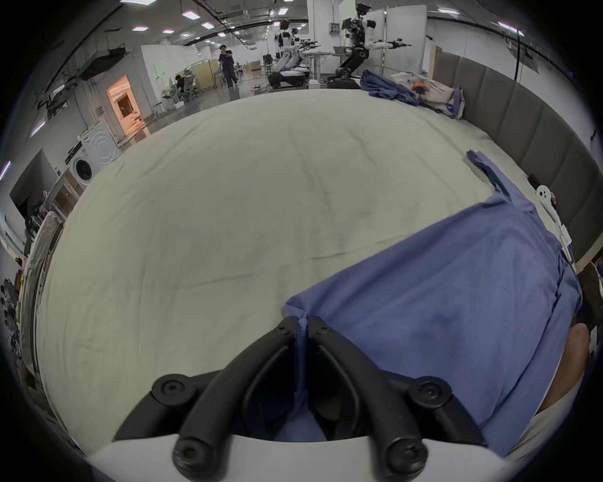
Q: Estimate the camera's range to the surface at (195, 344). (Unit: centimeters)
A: 11.0 cm.
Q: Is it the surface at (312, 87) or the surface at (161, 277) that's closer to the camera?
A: The surface at (161, 277).
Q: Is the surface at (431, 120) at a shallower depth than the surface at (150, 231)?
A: No.
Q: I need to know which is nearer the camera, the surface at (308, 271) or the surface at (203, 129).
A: The surface at (308, 271).
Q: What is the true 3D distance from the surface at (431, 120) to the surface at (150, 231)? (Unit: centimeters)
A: 74.0 cm.
